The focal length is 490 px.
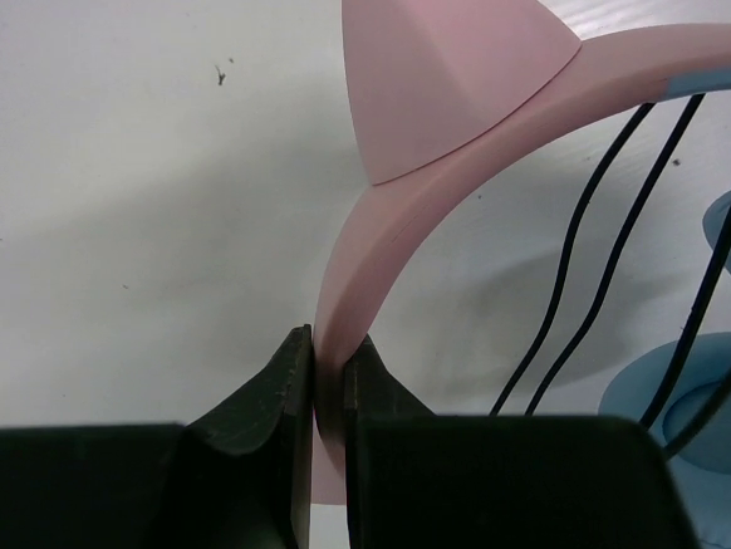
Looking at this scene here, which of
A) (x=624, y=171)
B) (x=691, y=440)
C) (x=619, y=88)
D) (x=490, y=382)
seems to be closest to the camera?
(x=619, y=88)

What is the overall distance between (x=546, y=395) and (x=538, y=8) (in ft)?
0.64

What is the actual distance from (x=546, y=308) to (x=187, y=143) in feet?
0.59

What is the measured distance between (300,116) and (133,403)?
160 millimetres

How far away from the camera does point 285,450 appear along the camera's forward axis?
0.224 feet

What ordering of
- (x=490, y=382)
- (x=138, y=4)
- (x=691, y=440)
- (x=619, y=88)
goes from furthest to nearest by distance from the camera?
(x=490, y=382)
(x=138, y=4)
(x=691, y=440)
(x=619, y=88)

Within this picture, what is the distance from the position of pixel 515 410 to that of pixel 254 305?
0.14 m

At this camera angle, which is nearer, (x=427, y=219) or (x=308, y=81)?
(x=427, y=219)

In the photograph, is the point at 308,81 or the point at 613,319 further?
the point at 613,319

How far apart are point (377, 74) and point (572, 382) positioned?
197 millimetres

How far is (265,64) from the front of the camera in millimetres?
204

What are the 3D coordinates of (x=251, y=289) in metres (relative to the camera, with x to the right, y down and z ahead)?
(-0.053, 0.007, 0.227)

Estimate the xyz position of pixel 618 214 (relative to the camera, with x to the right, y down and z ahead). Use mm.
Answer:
(115, -27, 224)

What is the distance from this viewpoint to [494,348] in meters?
0.24

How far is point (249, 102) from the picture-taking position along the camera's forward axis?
20.7 cm

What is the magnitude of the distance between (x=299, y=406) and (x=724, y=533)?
0.14 meters

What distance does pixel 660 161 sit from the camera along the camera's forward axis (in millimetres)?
219

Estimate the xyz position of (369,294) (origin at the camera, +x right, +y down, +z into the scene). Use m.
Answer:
(0.001, 0.004, 0.110)

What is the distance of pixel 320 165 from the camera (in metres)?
0.21

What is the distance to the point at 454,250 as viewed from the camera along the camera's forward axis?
8.89 inches

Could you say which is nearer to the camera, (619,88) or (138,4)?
(619,88)

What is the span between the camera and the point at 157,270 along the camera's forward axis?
8.78 inches

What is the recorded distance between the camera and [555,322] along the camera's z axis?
236 millimetres
